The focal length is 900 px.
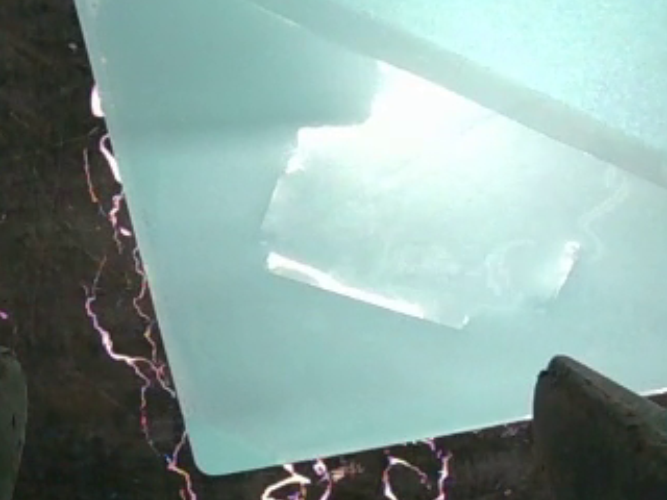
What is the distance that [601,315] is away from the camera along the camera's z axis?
288mm

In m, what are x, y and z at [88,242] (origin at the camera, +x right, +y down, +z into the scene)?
(-0.071, -0.002, 0.257)

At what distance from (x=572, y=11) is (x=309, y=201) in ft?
0.290

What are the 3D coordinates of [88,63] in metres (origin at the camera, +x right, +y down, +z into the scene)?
(-0.065, -0.049, 0.237)

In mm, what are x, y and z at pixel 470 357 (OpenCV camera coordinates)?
(43, 34, 288)

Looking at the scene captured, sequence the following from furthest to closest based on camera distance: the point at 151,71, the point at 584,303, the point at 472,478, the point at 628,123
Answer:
1. the point at 472,478
2. the point at 584,303
3. the point at 628,123
4. the point at 151,71

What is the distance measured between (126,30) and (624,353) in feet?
0.603

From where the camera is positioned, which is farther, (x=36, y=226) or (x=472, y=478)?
(x=472, y=478)

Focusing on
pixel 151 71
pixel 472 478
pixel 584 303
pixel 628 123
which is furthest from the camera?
pixel 472 478

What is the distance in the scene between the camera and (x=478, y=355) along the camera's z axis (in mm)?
288

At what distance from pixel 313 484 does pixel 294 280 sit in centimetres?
7.6

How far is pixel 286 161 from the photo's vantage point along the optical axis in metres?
0.255

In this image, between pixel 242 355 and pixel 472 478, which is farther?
pixel 472 478

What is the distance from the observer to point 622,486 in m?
0.113

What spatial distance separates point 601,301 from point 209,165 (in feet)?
0.424

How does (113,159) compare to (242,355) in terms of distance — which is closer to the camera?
(113,159)

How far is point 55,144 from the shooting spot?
0.244 m

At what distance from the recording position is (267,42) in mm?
241

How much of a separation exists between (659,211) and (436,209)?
2.70 inches

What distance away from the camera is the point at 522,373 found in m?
0.294

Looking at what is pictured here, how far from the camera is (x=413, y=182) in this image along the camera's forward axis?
0.860 feet

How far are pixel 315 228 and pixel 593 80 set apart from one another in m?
0.088

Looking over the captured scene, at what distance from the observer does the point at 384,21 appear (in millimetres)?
243
